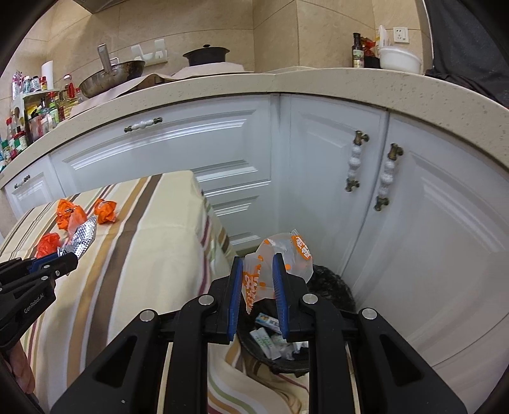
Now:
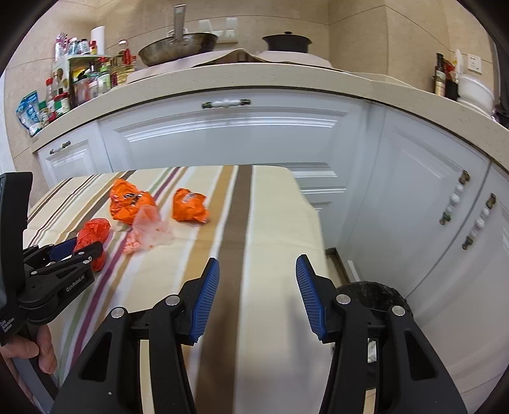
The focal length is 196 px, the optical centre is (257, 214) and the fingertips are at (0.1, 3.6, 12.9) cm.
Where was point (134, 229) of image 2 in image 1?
[69, 232]
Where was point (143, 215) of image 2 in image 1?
[74, 220]
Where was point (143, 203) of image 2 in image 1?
[76, 214]
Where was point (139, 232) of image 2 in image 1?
[71, 233]
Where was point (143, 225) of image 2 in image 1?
[73, 227]
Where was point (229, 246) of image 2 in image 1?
[125, 235]
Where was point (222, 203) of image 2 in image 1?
[130, 205]
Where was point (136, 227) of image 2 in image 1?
[69, 229]
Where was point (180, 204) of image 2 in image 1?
[97, 210]
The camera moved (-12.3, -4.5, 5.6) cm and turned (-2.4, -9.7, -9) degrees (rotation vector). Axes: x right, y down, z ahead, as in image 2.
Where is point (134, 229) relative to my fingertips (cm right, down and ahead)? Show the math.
In image 1: (69, 232)
Lens distortion: too large to triangulate
Depth by eye ≈ 19.7 cm
Right of the camera ≈ -14.4 cm
Down from the camera ≈ 1.9 cm
From the fingertips = (right, down, depth) - fingertips = (-14.4, 1.9, 19.7) - (0.1, 3.6, 12.9) = (-14.5, -1.7, 6.8) cm
Is that point where the fingertips would close? no
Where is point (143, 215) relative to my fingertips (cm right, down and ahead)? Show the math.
In image 1: (74, 220)
Lens distortion: too large to triangulate
Depth by eye ≈ 19.6 cm
Right of the camera ≈ -12.9 cm
Down from the camera ≈ 0.2 cm
From the fingertips = (right, down, depth) - fingertips = (-12.9, 0.2, 19.6) - (0.1, 3.6, 12.9) = (-13.0, -3.4, 6.7) cm
Is that point where the fingertips would close? no
